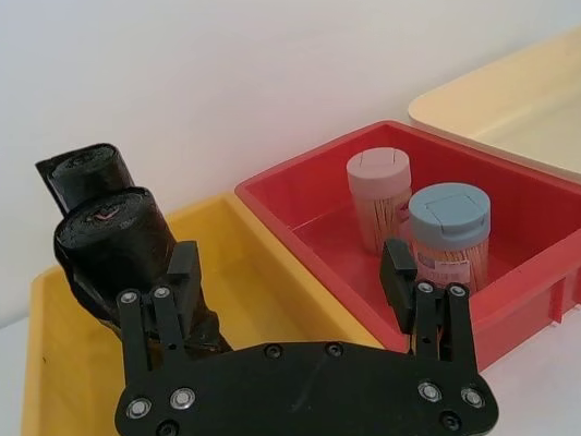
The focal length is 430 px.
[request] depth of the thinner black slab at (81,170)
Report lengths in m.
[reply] It's roughly 0.248 m from the lens.
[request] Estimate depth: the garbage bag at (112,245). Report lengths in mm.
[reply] The garbage bag at (112,245) sits about 187 mm away.
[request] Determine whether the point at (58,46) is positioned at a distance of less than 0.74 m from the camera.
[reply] Yes.
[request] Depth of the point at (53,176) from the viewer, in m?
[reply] Its depth is about 0.247 m.
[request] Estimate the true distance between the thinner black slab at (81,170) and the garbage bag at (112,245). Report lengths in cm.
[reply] About 8.5 cm, straight-line.
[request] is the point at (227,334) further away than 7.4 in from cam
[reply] Yes.
